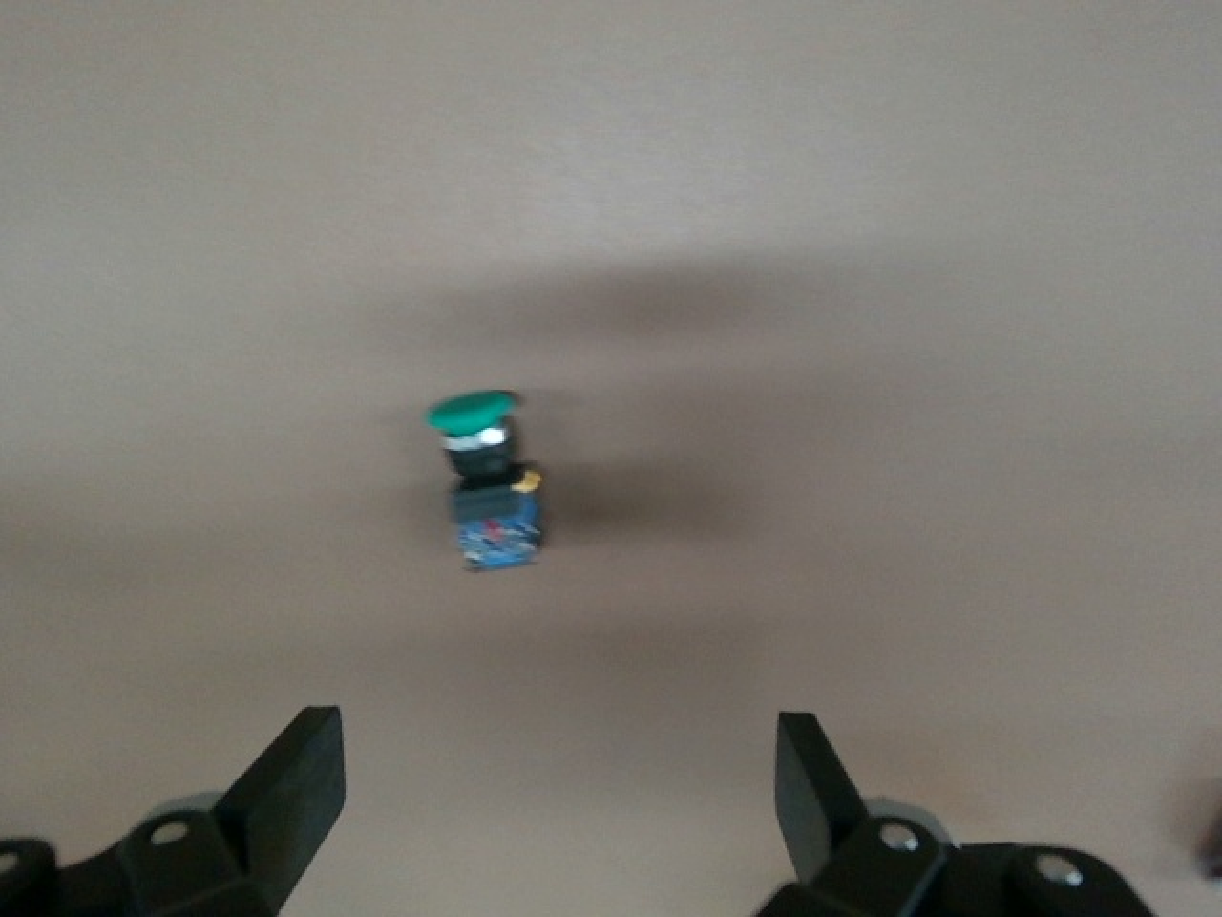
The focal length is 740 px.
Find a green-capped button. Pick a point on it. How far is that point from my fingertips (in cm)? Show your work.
Where the fingertips would meet: pixel (567, 730), depth ≈ 16.4 cm
Green-capped button: pixel (472, 411), depth ≈ 32.2 cm
Forward = object depth − fingertip depth = 32.2 − 16.4 = 15.8 cm
Right of the fingertips ≈ -5.1 cm
Down from the fingertips ≈ -8.1 cm
Total distance = √(forward² + right² + down²) = √(15.8² + (-5.1)² + (-8.1)²) = 18.5 cm
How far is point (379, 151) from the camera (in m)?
0.32
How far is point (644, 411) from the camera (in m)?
0.35
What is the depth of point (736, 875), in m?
0.42
